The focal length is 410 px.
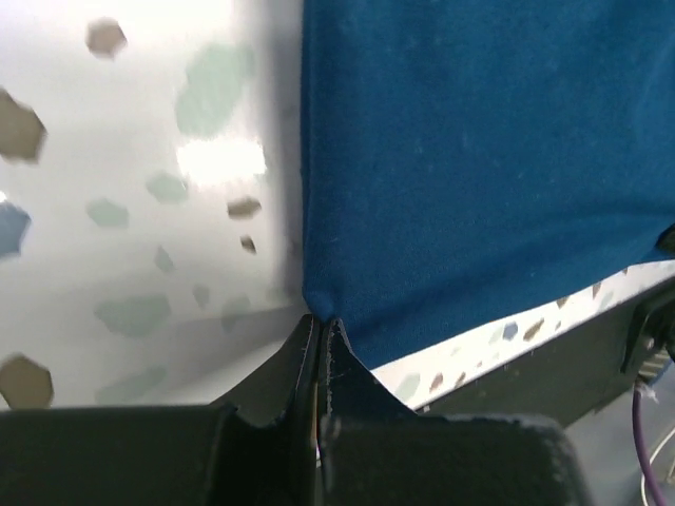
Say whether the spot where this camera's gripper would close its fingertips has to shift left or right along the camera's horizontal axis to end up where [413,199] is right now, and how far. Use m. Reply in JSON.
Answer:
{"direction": "right", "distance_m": 0.033}

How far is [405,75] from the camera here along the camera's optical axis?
0.421ft

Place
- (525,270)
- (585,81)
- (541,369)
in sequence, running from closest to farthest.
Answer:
(585,81), (525,270), (541,369)

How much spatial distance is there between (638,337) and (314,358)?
357 mm

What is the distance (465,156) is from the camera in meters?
0.153

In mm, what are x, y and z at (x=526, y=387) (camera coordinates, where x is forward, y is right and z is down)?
(280, 125, 90)

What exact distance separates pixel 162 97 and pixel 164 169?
0.018 m

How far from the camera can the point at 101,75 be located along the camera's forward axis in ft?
0.310

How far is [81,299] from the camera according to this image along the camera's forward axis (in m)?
0.111

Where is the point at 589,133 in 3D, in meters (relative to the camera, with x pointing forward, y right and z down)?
(0.178, 0.107, -0.054)

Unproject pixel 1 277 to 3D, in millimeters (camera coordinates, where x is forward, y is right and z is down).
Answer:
(100, -84, 5)

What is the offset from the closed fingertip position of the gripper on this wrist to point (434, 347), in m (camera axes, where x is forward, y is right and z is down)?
(0.061, 0.054, 0.022)

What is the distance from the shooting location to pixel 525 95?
0.155m

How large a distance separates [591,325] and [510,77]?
0.751 feet

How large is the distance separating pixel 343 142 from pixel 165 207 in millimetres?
56

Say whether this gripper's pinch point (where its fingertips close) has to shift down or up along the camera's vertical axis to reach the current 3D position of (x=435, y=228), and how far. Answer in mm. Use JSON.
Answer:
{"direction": "up", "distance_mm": 35}

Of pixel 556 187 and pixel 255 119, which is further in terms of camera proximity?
pixel 556 187

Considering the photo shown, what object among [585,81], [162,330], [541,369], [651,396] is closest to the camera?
[162,330]

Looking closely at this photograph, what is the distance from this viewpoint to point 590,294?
284mm

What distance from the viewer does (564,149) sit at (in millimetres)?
176

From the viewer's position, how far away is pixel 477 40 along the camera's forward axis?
134 mm

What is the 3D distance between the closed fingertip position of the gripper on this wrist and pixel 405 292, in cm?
3.7

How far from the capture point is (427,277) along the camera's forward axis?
166 millimetres

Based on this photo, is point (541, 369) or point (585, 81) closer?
point (585, 81)

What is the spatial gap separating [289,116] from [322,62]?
0.018 meters

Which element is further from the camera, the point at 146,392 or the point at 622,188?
the point at 622,188

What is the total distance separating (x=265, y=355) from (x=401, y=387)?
0.084 metres
